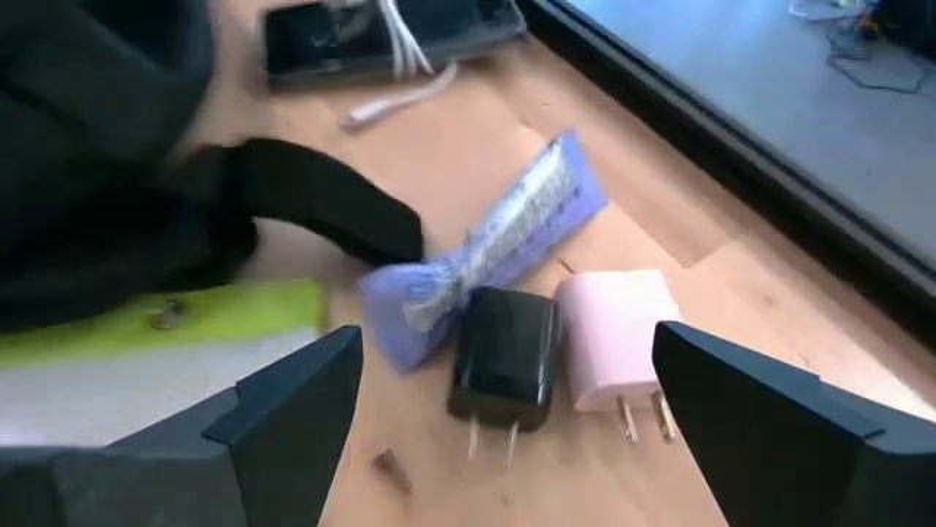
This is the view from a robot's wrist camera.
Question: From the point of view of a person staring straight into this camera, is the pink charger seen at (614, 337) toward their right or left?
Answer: left

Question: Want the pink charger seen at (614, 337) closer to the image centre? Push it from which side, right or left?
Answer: right

